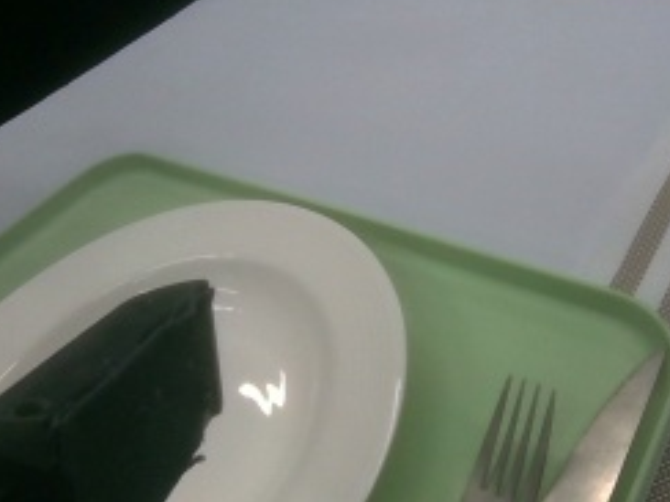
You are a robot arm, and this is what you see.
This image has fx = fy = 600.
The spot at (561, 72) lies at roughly 364 mm from the camera.
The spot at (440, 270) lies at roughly 277 mm from the camera.
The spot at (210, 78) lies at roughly 492 mm from the camera.
